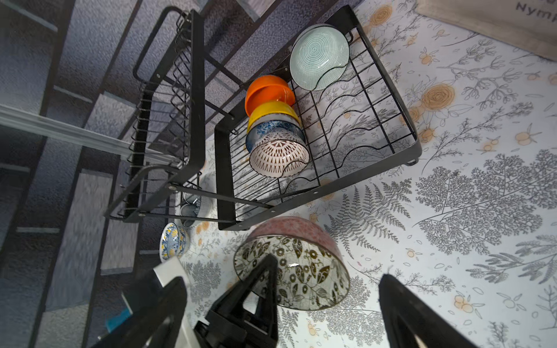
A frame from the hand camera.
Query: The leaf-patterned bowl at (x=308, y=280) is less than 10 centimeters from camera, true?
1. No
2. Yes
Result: 1
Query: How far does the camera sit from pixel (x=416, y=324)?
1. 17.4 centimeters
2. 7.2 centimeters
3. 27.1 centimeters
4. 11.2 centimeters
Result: 2
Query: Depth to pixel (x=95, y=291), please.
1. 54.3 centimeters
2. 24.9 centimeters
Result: 1
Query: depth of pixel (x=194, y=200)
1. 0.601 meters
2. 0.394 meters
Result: 1
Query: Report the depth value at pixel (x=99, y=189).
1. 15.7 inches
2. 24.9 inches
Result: 2
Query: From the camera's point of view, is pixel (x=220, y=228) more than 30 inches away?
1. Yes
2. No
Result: 2
